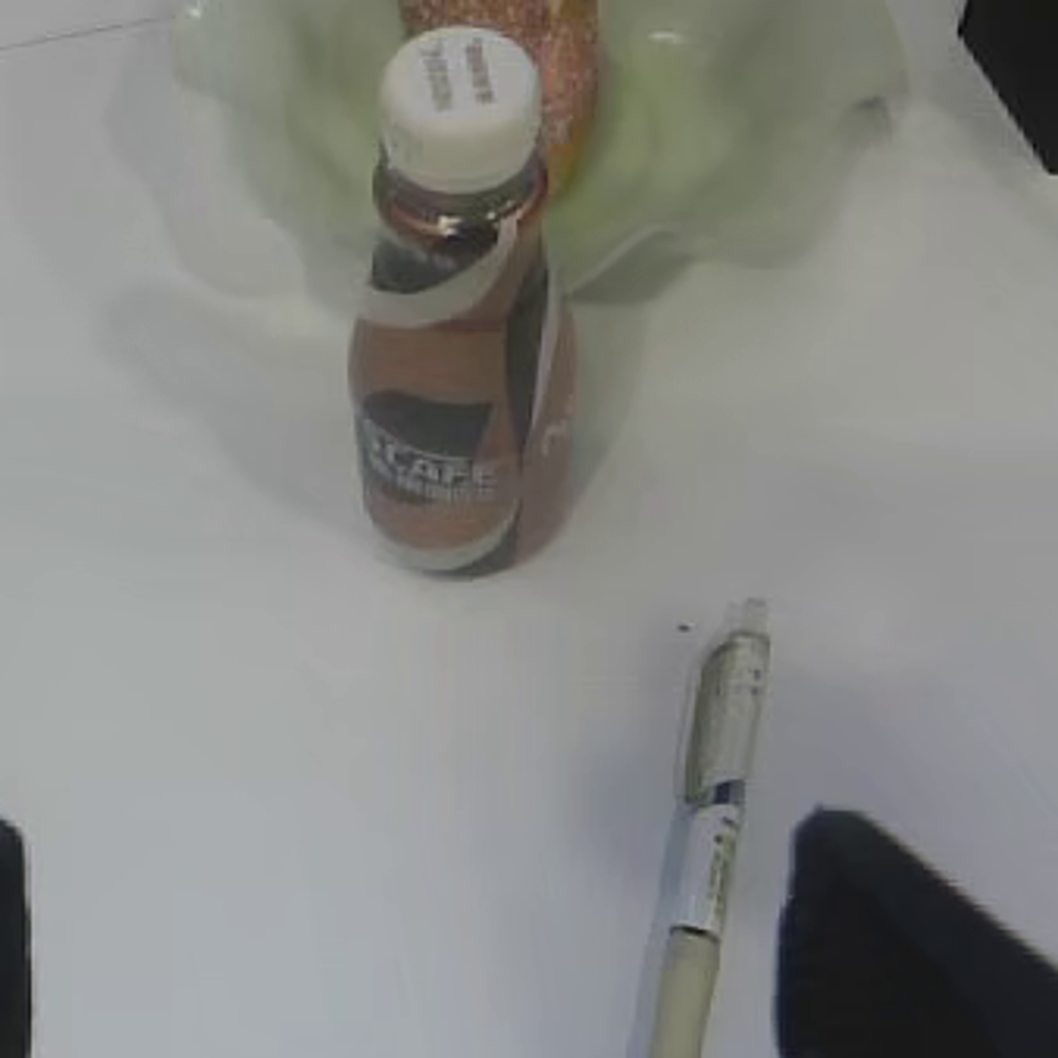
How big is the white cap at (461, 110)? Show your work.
Physical size ≈ 3.2 cm
Opposite edges: (461, 29), (461, 192)
Apparent size = 192 - 29 = 163 px
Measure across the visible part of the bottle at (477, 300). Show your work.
Physical size ≈ 4.6 cm
Opposite edges: (364, 300), (561, 300)
Apparent size = 561 - 364 = 197 px
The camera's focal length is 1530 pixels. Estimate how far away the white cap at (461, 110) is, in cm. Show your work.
Distance from the camera = focal length * physical size / apparent size = 1530 * 3.2 / 163 = 30.0 cm
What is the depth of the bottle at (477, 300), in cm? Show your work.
Distance from the camera = focal length * physical size / apparent size = 1530 * 4.6 / 197 = 35.7 cm
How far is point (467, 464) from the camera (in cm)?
37.6
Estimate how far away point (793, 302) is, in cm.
47.5
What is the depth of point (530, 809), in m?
0.40
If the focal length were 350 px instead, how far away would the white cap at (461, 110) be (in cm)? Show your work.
Distance from the camera = focal length * physical size / apparent size = 350 * 3.2 / 163 = 6.9 cm
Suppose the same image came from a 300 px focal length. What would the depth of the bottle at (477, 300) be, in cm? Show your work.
Distance from the camera = focal length * physical size / apparent size = 300 * 4.6 / 197 = 7.0 cm
